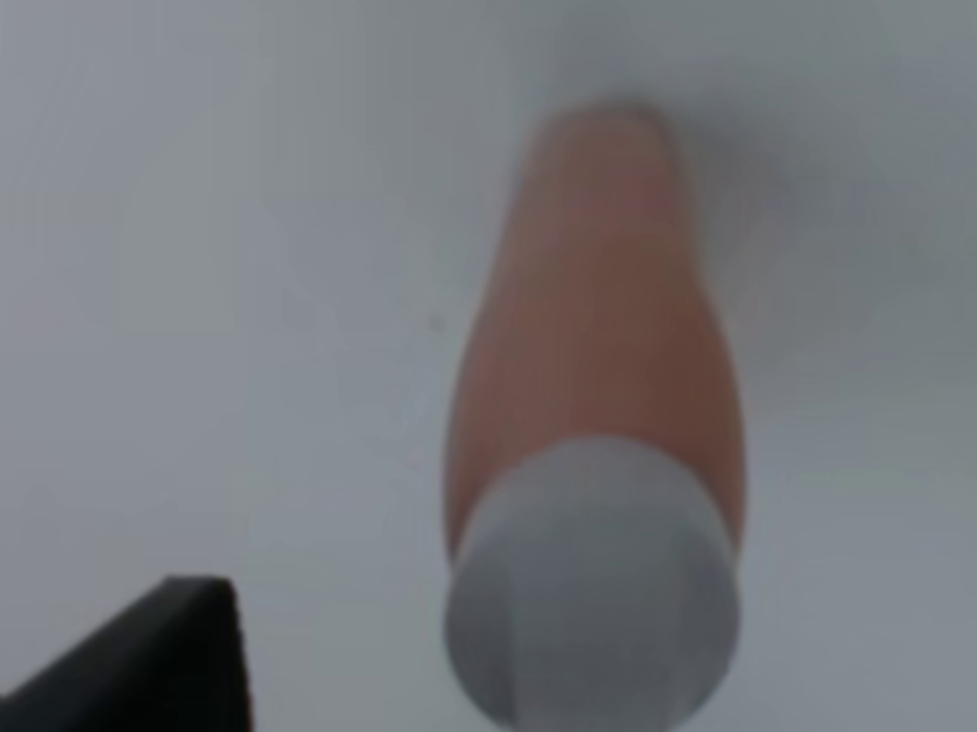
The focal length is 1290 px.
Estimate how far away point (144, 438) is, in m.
0.234
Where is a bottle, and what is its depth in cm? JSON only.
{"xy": [595, 451], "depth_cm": 14.1}
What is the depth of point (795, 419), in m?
0.250
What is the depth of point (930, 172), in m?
0.236
